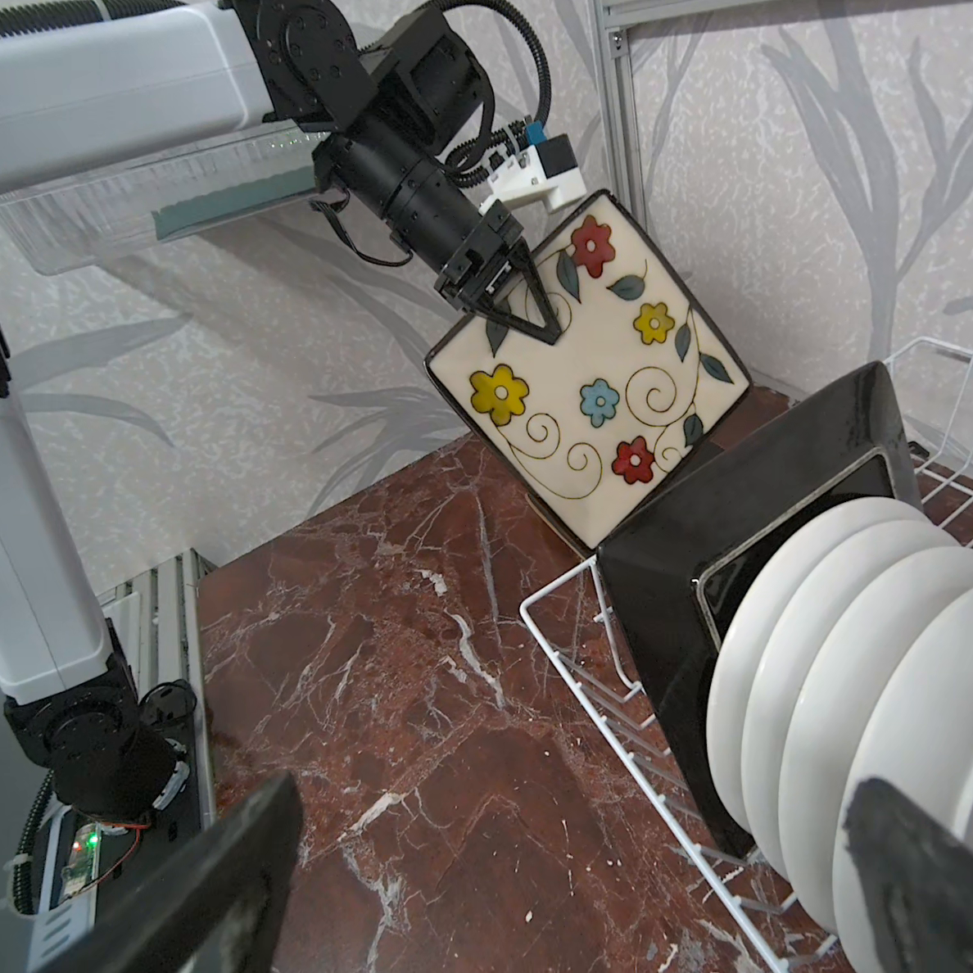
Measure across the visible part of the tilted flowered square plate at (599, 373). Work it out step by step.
True size: about 21.4 cm
Edge pixels: (502, 456), (682, 285)
Size in pixels = sqrt((682 - 502)^2 + (456 - 285)^2) = 248 px
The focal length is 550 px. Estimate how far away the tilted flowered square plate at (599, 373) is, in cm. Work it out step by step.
Distance from the camera = focal length * true size / size in pixels = 550 * 21.4 / 248 = 47.5 cm
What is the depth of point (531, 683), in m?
0.475
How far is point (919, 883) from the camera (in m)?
0.075
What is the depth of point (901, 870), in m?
0.078
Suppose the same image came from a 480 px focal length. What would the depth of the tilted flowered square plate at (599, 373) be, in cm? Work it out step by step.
Distance from the camera = focal length * true size / size in pixels = 480 * 21.4 / 248 = 41.4 cm
